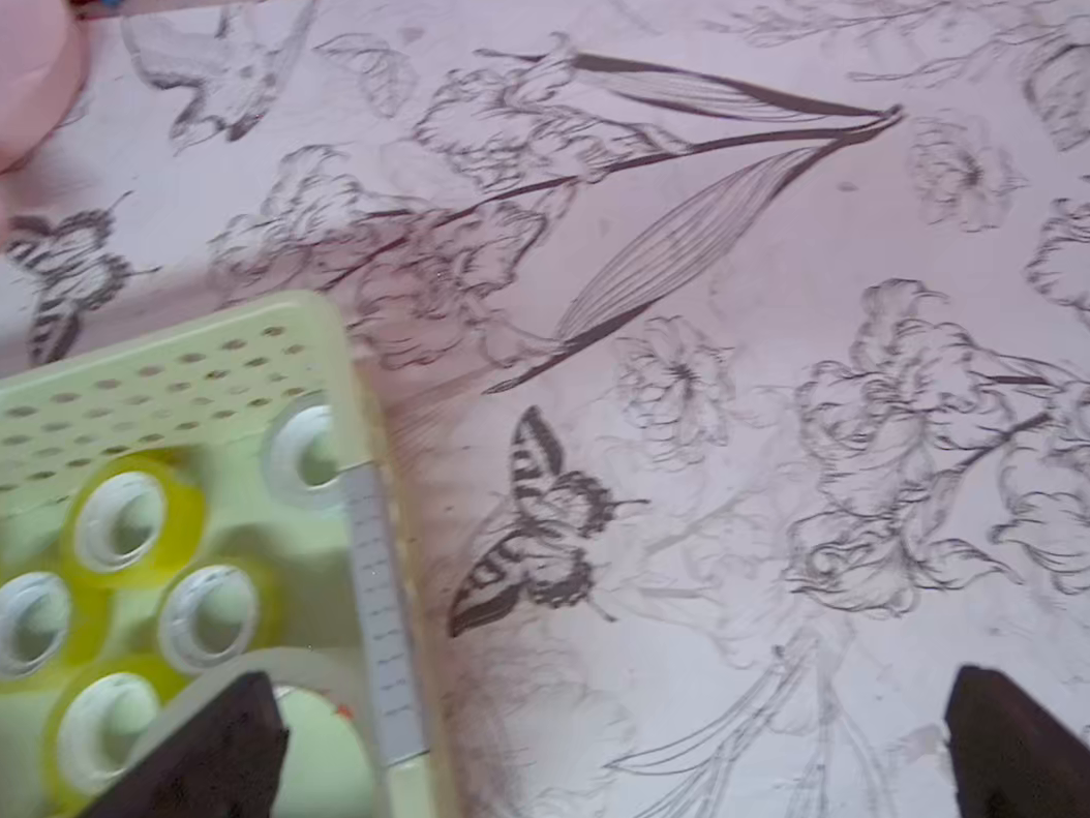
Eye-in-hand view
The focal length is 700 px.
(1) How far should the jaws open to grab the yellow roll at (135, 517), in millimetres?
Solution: 52 mm
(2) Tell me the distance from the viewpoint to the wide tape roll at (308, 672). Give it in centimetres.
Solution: 23.3 cm
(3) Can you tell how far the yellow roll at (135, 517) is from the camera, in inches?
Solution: 11.9 in
